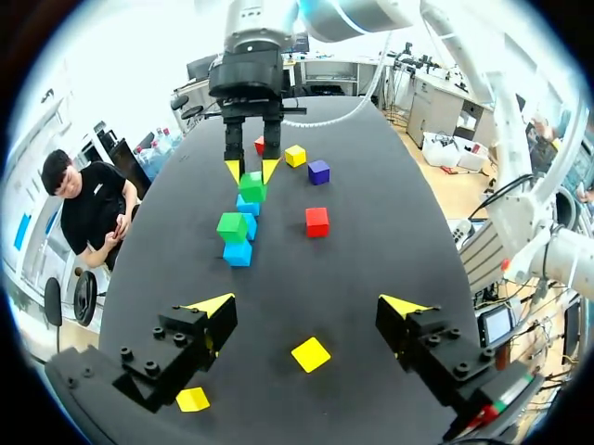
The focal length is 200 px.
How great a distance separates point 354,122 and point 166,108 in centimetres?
288.0

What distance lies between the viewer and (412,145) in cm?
177.8

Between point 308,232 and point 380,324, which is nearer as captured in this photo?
point 380,324

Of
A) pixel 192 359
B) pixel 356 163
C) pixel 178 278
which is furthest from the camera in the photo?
pixel 356 163

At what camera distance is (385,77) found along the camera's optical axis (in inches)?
75.23

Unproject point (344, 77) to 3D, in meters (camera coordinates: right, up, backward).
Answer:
(0.541, 2.079, -2.095)

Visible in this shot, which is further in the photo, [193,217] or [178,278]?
[193,217]

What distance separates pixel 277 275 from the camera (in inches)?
10.16

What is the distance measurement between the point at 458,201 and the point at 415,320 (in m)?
1.789

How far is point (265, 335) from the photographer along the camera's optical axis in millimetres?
212

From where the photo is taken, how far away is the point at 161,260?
0.914 ft

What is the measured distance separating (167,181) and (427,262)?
599 millimetres

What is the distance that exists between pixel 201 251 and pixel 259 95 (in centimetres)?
24.8

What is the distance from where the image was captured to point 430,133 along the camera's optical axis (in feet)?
5.010

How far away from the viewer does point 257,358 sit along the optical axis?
0.636 feet

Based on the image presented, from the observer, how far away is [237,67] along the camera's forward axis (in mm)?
128

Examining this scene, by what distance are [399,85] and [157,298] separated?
296.4cm

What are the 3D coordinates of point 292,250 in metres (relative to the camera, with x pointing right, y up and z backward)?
(-0.019, -0.035, -0.278)

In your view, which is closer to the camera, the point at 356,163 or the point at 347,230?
the point at 347,230

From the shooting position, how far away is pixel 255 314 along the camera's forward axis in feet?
0.746

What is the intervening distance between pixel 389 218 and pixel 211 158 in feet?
1.442

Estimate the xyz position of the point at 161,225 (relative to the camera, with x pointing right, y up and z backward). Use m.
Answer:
(-0.303, 0.002, -0.326)

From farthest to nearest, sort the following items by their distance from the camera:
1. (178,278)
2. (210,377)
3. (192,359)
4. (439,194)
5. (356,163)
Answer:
(439,194) > (356,163) > (178,278) > (210,377) > (192,359)
